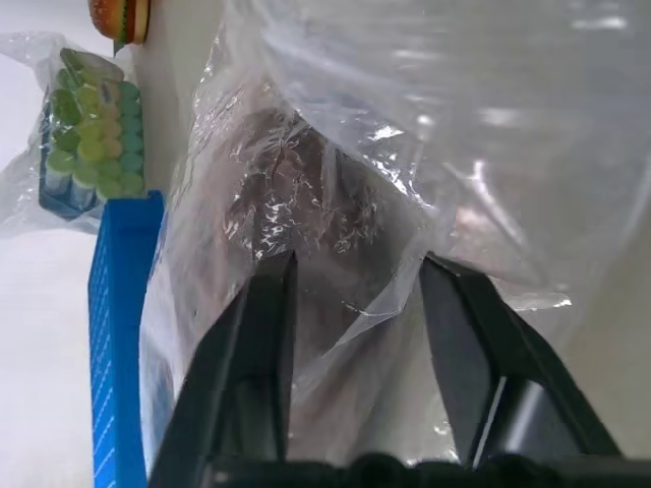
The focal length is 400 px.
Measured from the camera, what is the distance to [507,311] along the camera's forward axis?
0.07 m

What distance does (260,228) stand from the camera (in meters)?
0.13

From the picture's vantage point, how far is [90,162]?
492 mm

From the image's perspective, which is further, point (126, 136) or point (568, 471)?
point (126, 136)

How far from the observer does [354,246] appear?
12.4 cm

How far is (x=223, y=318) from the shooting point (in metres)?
0.07

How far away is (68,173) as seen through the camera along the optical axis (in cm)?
47.7

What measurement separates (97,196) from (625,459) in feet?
1.82

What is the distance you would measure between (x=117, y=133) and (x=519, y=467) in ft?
1.95

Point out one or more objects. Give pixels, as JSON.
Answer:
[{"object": "cap", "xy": [306, 194]}]

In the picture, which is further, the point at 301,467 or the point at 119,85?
the point at 119,85

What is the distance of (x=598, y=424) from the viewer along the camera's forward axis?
2.63 inches

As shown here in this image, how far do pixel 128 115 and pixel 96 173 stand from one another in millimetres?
110

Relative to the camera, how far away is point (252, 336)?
6.8cm

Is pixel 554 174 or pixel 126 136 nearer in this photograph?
pixel 554 174

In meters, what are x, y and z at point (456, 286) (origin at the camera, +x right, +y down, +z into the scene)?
(0.026, 0.008, 0.079)

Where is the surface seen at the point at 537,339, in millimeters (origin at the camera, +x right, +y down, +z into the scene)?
(37, 16, 69)

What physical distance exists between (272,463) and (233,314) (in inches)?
1.01
